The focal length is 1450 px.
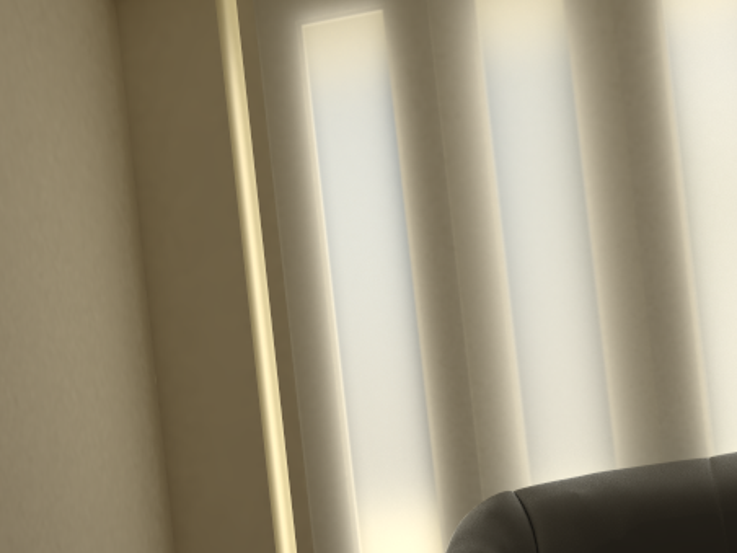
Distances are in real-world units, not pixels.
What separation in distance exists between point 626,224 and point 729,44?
1.93ft

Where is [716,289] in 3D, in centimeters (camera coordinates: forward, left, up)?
(430, -102, -4)

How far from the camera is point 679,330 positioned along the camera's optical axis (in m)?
4.32

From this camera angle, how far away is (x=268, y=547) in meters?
4.61

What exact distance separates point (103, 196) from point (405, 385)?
43.9 inches

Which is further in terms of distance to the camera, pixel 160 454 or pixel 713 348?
pixel 160 454

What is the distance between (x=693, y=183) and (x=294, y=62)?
4.27 ft

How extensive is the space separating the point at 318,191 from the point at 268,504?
40.0 inches

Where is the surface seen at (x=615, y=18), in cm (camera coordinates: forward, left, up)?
(443, -73, 76)

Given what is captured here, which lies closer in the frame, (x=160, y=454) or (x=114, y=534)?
(x=114, y=534)

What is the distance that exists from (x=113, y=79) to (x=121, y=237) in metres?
0.53

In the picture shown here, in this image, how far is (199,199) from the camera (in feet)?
15.5

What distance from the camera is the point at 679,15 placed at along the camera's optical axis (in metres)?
4.39

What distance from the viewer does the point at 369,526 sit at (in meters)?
4.51

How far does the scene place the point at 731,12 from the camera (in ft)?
14.3

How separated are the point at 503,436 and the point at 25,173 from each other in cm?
162

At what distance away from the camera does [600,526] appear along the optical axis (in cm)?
395

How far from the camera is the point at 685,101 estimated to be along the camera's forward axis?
4366 mm

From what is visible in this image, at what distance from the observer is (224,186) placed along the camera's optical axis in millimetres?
4722

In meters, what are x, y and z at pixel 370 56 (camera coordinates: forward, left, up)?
(4.61, 0.00, 0.68)
